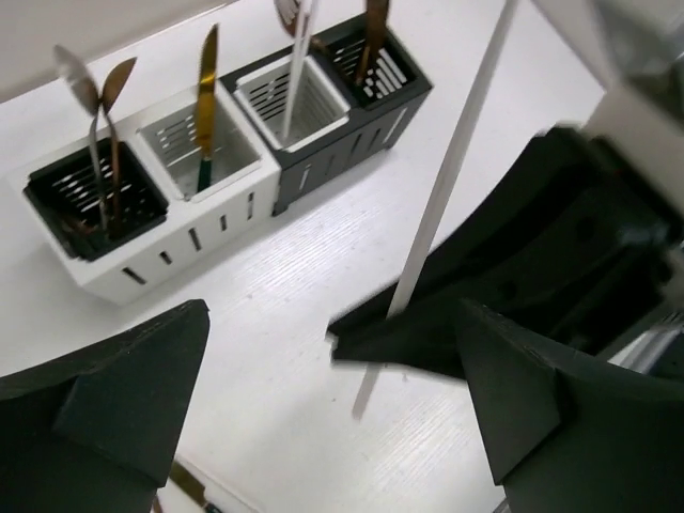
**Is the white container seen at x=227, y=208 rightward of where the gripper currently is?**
No.

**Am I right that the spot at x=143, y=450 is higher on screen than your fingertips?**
No.

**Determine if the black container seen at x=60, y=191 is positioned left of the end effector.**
Yes.

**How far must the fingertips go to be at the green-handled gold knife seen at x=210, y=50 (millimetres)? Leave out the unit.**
297

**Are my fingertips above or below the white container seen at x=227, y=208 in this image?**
Below.

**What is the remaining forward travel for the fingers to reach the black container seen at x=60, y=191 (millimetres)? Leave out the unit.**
185

